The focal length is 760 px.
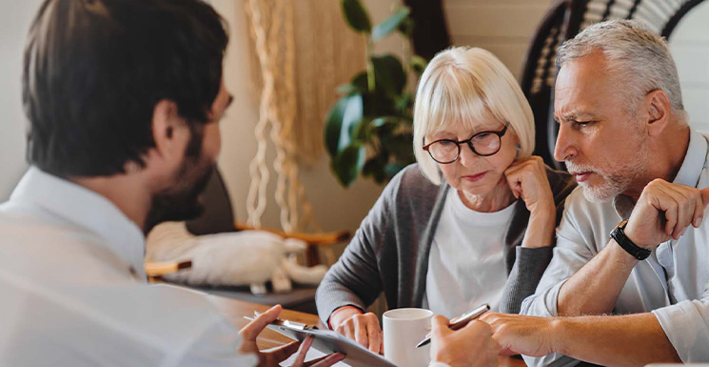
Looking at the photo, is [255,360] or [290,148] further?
[290,148]

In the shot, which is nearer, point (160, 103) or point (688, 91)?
point (160, 103)

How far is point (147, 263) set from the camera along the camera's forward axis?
9.87ft

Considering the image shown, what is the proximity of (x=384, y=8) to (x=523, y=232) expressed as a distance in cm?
310

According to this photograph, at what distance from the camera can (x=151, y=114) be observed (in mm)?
907

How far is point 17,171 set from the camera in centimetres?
259

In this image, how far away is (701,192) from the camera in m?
1.40

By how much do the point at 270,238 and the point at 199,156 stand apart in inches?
86.9

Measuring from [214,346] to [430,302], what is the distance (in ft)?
3.33

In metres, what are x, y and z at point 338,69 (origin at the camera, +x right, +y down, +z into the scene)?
(-0.09, -0.65, 4.35)

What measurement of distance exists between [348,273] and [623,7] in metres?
1.74

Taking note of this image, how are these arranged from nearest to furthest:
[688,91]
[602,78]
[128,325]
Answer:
1. [128,325]
2. [602,78]
3. [688,91]

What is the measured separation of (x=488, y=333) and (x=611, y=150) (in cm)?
55

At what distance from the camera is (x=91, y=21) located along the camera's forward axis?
2.84 ft

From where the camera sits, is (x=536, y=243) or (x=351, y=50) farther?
(x=351, y=50)

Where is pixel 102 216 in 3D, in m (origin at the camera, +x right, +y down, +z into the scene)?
(-0.30, 0.04, 0.92)

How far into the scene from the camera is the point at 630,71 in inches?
59.9

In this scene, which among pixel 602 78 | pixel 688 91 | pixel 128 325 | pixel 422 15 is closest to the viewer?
pixel 128 325

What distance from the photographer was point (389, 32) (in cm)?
369

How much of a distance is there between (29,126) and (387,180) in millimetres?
3096

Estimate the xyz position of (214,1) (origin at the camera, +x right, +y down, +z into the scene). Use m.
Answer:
(-0.69, -0.90, 3.79)

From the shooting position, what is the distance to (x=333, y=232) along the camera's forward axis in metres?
4.51

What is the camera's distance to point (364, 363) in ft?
4.25
